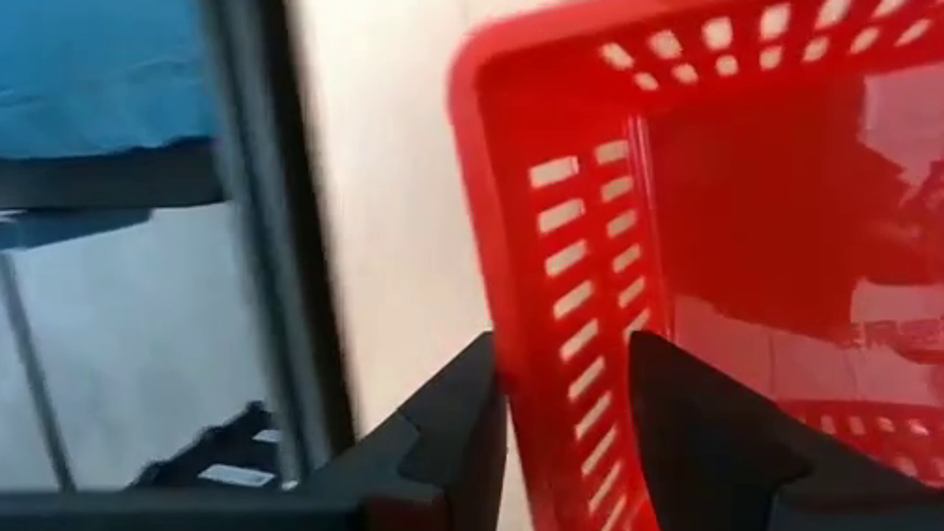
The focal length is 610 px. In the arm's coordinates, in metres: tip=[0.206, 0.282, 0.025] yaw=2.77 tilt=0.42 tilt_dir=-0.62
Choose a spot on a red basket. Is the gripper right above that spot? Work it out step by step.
Red basket: at (563, 316)
Going straight down, the gripper lands at: (579, 358)
Offset right in the image ≈ -0.001 m
Offset up in the image ≈ 0.010 m
Image right, in the arm's axes = (cos(yaw), sin(yaw)) = (cos(2.77), sin(2.77)) = (-0.932, 0.363)
Image up, in the arm's axes = (-sin(yaw), cos(yaw)) = (-0.363, -0.932)
Move = offset right × image right + offset up × image up = -0.001 × (-0.932, 0.363) + 0.010 × (-0.363, -0.932) = (-0.003, -0.010) m
Target = tip + move = (0.206, 0.282) + (-0.003, -0.010) = (0.203, 0.272) m
Length of the move = √((-0.003)² + (-0.010)²) = 0.010 m
Lined up (within 0.02 m)? 0.010 < 0.02, so yes
